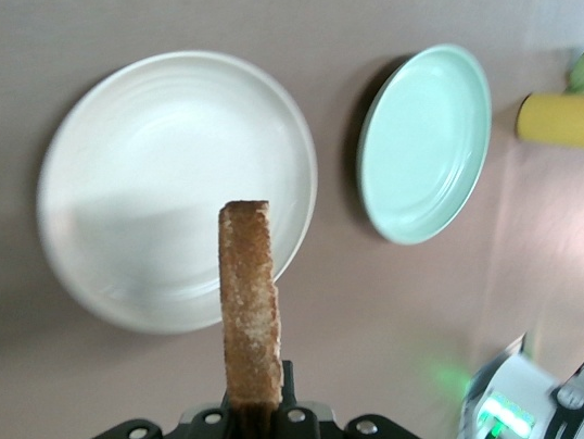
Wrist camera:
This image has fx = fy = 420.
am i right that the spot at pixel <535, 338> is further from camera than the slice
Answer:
Yes.
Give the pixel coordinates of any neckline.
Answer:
Can't see any neckline.
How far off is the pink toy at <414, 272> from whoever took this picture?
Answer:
Can't see any pink toy.
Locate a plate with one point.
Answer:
<148, 199>
